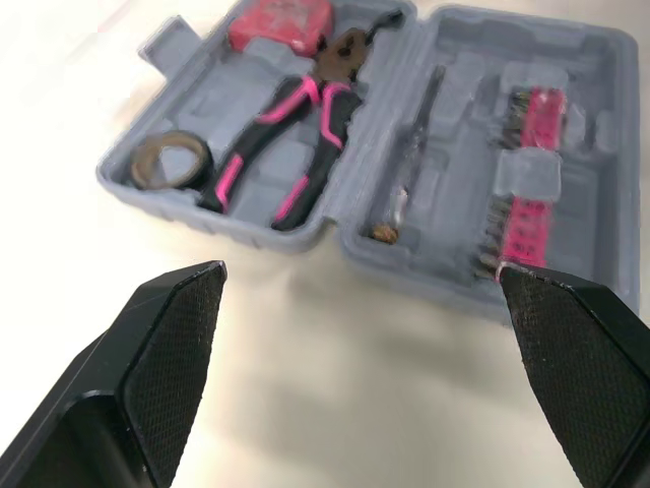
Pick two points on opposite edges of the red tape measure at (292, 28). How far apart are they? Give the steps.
True size ≈ 6.7 cm
Endpoints: (229, 28), (331, 28)
Size in the image = 331 - 229 = 102 px
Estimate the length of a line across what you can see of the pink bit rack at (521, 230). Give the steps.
True size ≈ 1.8 cm
Endpoints: (505, 228), (548, 235)
Size in the image = √((548 - 505)² + (235 - 228)²) = 44 px
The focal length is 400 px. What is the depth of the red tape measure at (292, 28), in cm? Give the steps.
Distance = focal length × true size / size in the image = 400 × 6.7 / 102 = 26.3 cm
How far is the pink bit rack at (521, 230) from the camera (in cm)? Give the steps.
Distance = focal length × true size / size in the image = 400 × 1.8 / 44 = 16.4 cm
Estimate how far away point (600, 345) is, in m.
0.07
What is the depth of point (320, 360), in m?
0.16
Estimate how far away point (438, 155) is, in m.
0.20
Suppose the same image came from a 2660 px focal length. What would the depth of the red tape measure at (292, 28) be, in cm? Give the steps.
Distance = focal length × true size / size in the image = 2660 × 6.7 / 102 = 174.7 cm
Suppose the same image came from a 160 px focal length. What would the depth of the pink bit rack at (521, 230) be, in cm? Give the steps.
Distance = focal length × true size / size in the image = 160 × 1.8 / 44 = 6.5 cm
